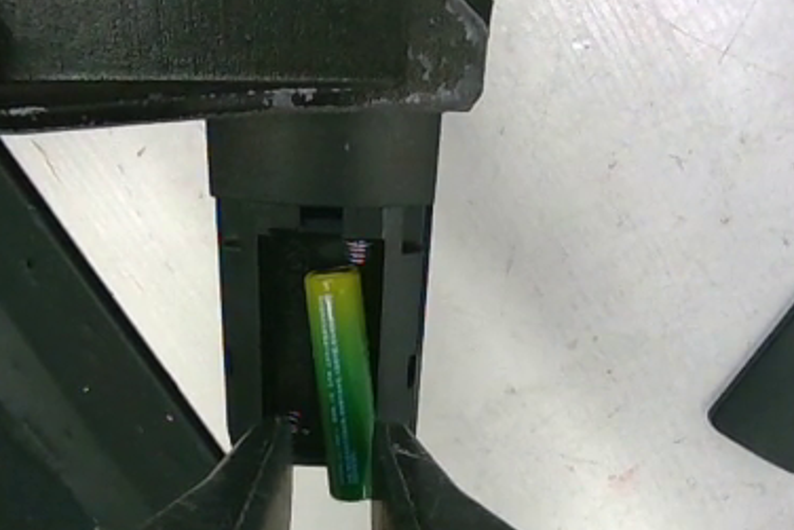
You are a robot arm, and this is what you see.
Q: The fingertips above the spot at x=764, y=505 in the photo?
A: Yes.
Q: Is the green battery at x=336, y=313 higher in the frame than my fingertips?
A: Yes.
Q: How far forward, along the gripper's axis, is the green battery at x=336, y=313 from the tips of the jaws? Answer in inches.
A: 0.6
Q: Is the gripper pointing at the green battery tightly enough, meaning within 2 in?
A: Yes.
